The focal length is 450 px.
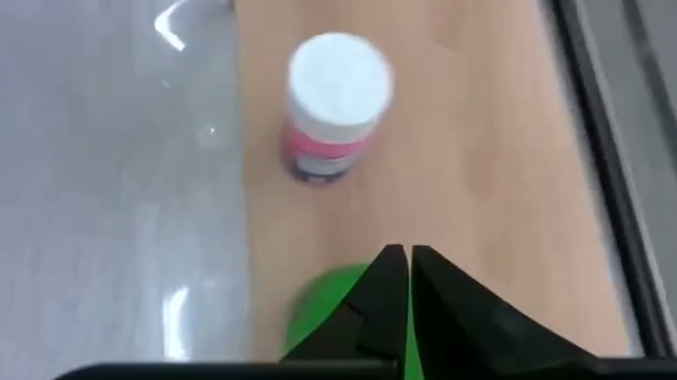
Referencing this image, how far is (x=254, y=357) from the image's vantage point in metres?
0.20

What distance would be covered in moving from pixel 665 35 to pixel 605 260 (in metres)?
1.92

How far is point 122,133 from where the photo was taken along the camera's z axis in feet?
1.07

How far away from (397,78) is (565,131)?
10.6 cm

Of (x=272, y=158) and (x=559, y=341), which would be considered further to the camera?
(x=272, y=158)

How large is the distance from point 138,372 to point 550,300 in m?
0.23

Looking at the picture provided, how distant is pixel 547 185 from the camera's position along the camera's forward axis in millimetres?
248

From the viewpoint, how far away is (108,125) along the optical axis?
32.6 cm

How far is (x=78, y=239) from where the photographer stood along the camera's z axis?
0.30 meters

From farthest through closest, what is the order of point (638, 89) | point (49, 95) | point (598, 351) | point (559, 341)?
point (638, 89) → point (49, 95) → point (598, 351) → point (559, 341)

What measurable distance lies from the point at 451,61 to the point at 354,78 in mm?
121

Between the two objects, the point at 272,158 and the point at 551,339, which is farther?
the point at 272,158

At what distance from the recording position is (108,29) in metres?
0.35

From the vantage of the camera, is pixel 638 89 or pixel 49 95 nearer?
pixel 49 95

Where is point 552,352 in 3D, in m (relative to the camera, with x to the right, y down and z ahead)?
(0.029, 0.022, 0.058)

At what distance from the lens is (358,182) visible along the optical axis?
233 millimetres

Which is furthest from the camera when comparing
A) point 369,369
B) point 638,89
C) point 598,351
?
point 638,89

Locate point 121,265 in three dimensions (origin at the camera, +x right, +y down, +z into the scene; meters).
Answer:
(-0.139, 0.049, 0.302)

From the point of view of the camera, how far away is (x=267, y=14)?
25.4cm

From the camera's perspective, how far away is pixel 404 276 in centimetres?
8.7

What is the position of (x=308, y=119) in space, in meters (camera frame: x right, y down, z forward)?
(-0.010, -0.025, 0.161)

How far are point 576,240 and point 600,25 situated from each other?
5.714 ft
